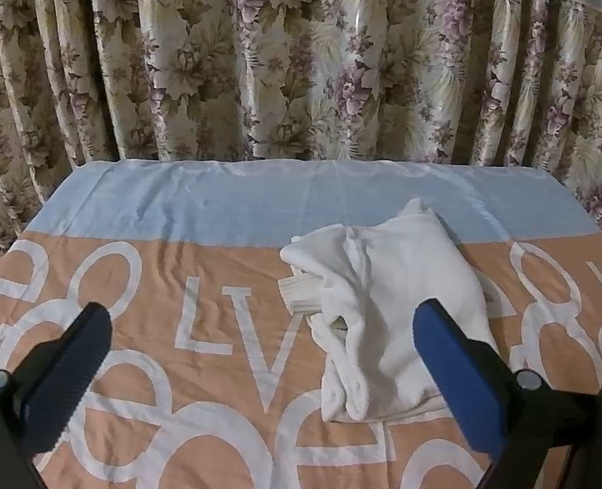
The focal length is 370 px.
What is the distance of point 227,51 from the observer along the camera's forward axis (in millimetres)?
772

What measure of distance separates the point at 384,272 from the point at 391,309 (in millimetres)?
54

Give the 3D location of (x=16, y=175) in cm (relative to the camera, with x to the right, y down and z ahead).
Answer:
(-89.0, -19.1, 88.9)

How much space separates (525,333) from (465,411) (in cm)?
38.9

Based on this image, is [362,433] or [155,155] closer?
[362,433]

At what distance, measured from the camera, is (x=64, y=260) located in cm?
45.0

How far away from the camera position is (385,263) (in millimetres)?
421

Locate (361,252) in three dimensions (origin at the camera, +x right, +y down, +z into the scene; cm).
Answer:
(7.1, 1.1, 42.6)

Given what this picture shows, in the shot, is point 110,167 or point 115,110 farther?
point 115,110

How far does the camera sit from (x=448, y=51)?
658 mm

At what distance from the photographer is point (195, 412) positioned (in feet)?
1.03

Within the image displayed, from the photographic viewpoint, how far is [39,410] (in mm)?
63

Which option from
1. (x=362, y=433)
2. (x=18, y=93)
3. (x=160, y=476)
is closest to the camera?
(x=160, y=476)

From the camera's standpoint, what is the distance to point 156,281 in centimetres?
44.0

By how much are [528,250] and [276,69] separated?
0.63 meters

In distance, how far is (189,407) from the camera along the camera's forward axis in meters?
0.32

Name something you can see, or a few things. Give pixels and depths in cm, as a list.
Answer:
- small white garment (385, 310): 36.8 cm
